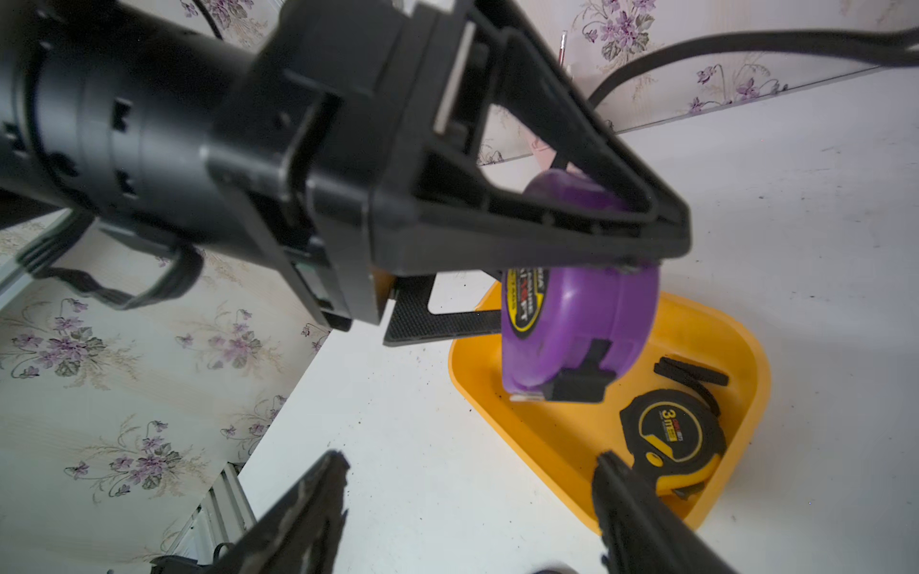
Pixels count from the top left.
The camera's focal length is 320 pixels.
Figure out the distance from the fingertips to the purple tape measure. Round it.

I estimate 2 in.

